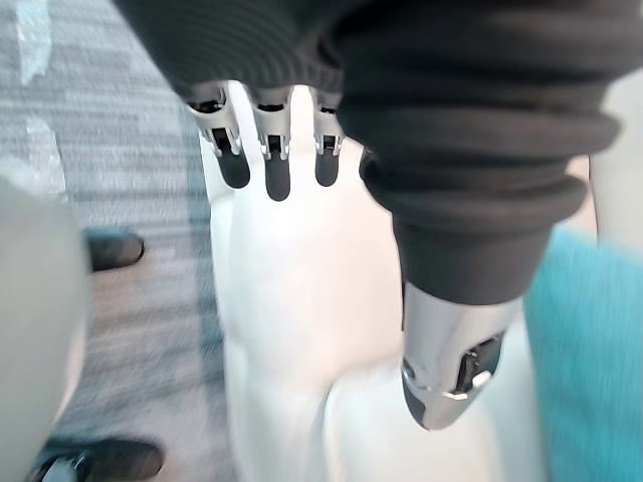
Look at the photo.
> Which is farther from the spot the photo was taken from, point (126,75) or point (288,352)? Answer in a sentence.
Of the two, point (126,75) and point (288,352), the farther is point (126,75).
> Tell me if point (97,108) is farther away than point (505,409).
Yep.
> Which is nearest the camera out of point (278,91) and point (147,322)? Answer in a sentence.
Weighing point (278,91) against point (147,322) for camera distance, the nearer is point (278,91).
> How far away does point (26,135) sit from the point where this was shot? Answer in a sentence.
In this image, the depth of point (26,135) is roughly 48.3 cm.
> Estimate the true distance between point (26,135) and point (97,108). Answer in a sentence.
The direct distance between point (26,135) and point (97,108) works out to 11.2 cm.
